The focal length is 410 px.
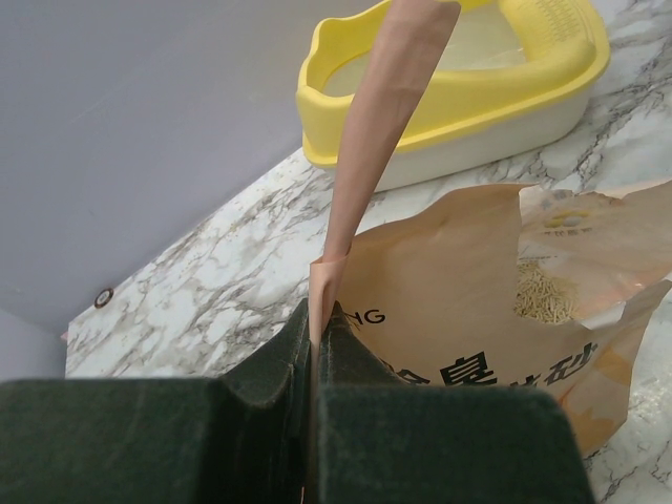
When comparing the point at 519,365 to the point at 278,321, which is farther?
the point at 278,321

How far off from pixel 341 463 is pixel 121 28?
658 mm

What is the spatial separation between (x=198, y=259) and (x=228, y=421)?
0.65 meters

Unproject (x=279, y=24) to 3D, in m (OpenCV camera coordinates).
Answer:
(-0.089, -0.350, 0.614)

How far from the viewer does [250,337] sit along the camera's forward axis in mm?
502

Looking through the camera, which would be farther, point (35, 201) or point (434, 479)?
point (35, 201)

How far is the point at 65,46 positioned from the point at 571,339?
2.101 ft

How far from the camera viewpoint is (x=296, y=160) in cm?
70.7

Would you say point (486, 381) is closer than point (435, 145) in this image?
Yes

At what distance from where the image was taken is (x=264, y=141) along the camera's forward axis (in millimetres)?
704

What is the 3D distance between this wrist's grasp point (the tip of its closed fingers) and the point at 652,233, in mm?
149

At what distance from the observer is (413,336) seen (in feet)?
0.47

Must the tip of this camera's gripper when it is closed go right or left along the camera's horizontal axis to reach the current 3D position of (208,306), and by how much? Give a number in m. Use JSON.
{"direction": "left", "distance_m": 0.175}

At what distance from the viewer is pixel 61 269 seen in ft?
2.19

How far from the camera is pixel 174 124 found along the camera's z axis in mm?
626

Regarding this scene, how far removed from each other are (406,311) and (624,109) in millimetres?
477

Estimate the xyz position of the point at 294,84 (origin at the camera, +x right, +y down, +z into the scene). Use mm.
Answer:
(-73, -283, 673)

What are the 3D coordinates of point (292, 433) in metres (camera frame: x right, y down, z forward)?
(-0.007, 0.028, 0.066)

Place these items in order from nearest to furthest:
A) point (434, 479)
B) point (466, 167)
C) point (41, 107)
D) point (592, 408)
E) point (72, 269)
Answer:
point (434, 479) < point (592, 408) < point (466, 167) < point (41, 107) < point (72, 269)

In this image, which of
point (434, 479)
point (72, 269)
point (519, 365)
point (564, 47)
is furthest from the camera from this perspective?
point (72, 269)

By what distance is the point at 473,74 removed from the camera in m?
0.41

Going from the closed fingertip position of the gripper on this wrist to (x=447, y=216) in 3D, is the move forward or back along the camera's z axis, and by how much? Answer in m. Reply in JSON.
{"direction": "back", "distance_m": 0.027}

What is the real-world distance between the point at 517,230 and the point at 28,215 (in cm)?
70.5

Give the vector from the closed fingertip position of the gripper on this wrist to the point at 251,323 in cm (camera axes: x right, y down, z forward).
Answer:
(-10.3, 6.5, 36.6)

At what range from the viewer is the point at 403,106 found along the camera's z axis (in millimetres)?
93

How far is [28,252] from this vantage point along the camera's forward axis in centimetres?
63.2
